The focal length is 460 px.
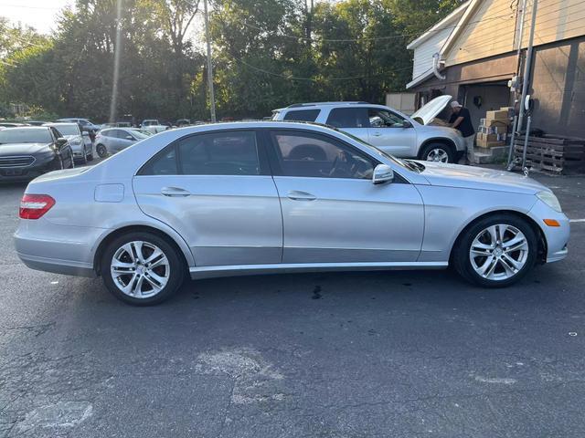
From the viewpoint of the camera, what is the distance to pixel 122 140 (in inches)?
796

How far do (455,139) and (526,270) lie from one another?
23.7 ft

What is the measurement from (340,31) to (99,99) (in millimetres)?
21797

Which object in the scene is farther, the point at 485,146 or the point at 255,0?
the point at 255,0

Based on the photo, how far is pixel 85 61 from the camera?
130ft

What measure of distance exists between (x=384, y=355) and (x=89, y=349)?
7.14 feet

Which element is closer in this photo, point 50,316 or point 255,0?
point 50,316

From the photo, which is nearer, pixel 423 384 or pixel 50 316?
pixel 423 384

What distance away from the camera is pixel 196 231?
3986 mm

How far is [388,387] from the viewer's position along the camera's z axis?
2.85 metres

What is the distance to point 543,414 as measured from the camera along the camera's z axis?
256 centimetres

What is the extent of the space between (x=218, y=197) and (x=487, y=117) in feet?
42.9

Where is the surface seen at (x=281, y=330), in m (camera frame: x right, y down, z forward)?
(-0.09, 0.89, 3.62)

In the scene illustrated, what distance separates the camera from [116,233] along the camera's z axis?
13.1 ft

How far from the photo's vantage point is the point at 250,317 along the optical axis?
3.87m

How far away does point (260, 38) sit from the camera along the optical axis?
39.1 meters

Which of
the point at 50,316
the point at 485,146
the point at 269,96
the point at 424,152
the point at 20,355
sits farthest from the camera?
the point at 269,96

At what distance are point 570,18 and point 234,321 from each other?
12415mm

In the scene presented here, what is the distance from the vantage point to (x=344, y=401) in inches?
107

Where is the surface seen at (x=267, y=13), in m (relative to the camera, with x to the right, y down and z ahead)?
(-2.09, -17.16, 37.97)

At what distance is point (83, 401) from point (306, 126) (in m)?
2.82

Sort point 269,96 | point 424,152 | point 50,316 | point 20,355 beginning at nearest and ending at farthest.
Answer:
point 20,355 < point 50,316 < point 424,152 < point 269,96

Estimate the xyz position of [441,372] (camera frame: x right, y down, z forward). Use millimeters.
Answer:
(972, 1008, 2984)
